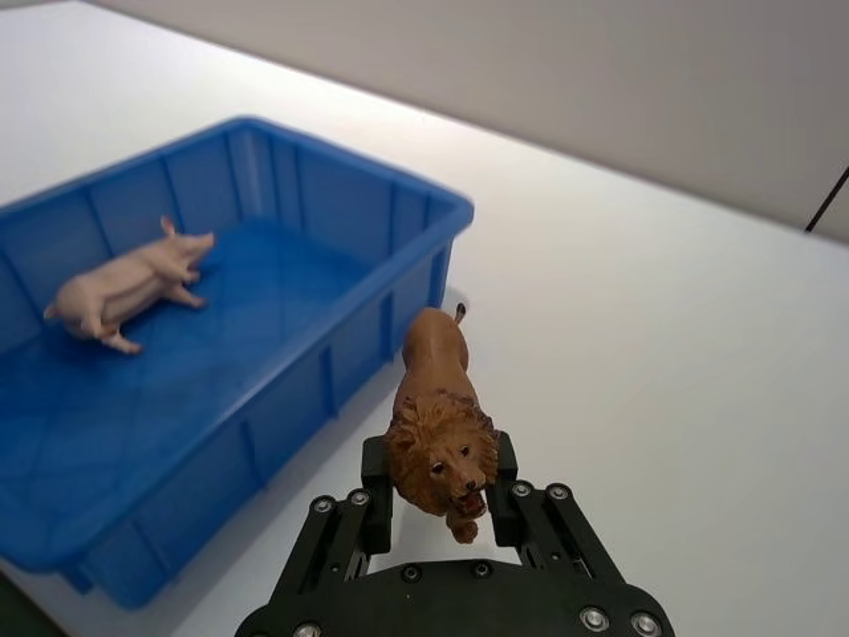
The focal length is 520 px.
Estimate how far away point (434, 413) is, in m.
0.155
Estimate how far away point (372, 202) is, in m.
0.315
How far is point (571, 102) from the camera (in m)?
0.479
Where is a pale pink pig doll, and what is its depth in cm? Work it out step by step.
Position in the image: (126, 284)
Edges: (74, 335), (213, 243)
Apparent span = sqrt((213 - 74)**2 + (335 - 243)**2) = 167 px
Actual span ~ 9.1 cm
Depth = focal length * actual span / apparent span = 520 * 9.1 / 167 = 28.3 cm
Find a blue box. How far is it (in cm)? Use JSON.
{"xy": [445, 207], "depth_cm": 28.7}
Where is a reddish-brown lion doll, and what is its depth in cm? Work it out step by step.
Position in the image: (438, 418)
Edges: (389, 425), (492, 425)
Apparent span = 492 - 389 = 103 px
Actual span ~ 3.1 cm
Depth = focal length * actual span / apparent span = 520 * 3.1 / 103 = 15.7 cm
